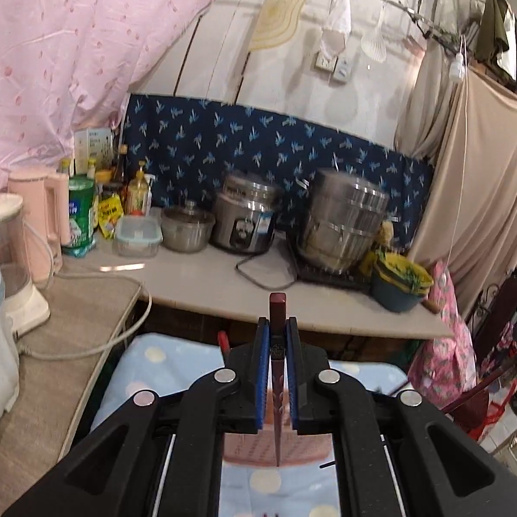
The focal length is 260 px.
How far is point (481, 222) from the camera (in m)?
1.053
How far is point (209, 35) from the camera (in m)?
0.859
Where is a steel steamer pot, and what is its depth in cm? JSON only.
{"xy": [346, 210], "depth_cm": 78.9}
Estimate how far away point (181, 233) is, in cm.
79.2
